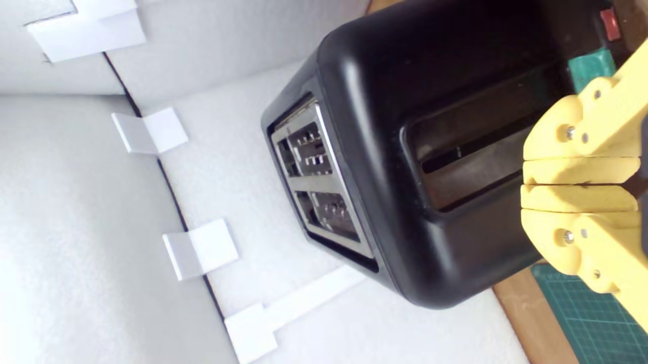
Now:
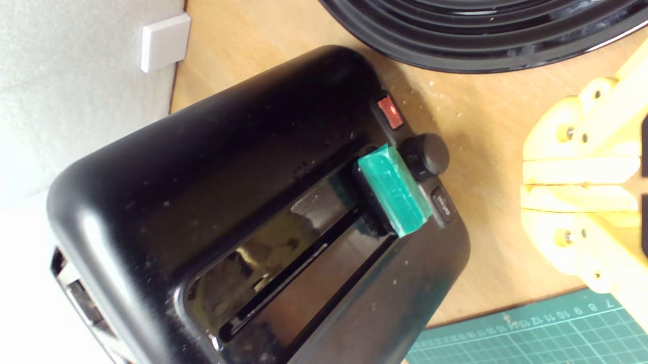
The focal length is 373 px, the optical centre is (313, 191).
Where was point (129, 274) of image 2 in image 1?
[371, 109]
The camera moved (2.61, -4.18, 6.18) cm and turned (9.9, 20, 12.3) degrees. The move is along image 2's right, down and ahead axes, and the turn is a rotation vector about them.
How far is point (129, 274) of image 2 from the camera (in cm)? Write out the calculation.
In image 1: (371, 109)
Lens distortion: small
With the camera's turn undone = (371, 109) rotated by (-9.9, -20, -12.3) degrees = (228, 178)
Disparity in x = 228 - 129 = 99 px
Pixels from centre = 228 - 313 = -85 px
Depth = (focal length × move right - pixels from centre × move ahead) / disparity = (373 × 2.61 - (-85) × 6.18) / 99 = (973.53 - (-525.3)) / 99 = 1498.83 / 99 = 15.1 cm
